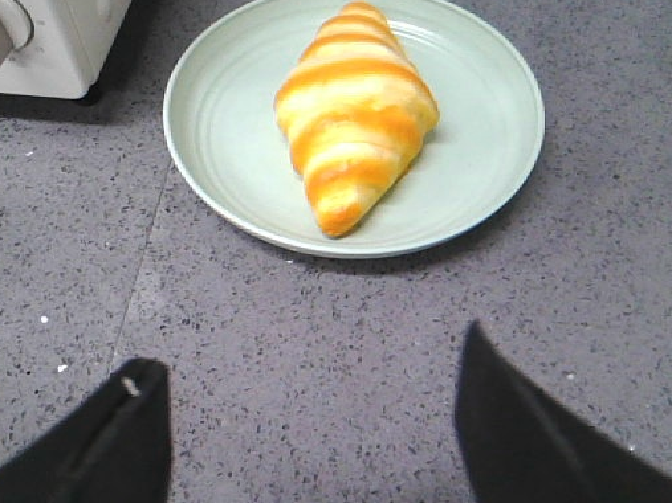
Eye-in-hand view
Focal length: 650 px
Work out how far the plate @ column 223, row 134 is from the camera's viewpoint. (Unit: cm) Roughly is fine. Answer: About 35 cm from the camera.
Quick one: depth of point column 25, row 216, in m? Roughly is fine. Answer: 0.33 m, roughly.
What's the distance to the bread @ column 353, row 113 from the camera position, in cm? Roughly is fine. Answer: Roughly 31 cm.
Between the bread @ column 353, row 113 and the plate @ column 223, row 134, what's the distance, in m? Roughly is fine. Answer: Best guess: 0.08 m.
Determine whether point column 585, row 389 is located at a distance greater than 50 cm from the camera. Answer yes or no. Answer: No
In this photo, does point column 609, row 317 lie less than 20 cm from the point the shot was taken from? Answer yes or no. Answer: No
